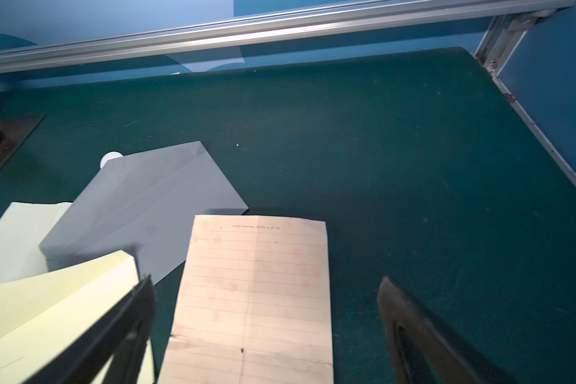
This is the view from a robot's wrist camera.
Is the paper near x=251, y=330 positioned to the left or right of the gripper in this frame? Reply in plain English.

Hmm, left.

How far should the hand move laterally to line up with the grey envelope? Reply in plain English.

Just about 16.3cm to the left.

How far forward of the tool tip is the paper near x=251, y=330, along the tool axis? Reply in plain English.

Something like 6.1cm.

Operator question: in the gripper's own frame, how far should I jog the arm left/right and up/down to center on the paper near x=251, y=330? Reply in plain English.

Move the gripper 1.1cm to the left and 13.0cm down.

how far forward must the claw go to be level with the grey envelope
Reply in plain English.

Roughly 18.9cm.

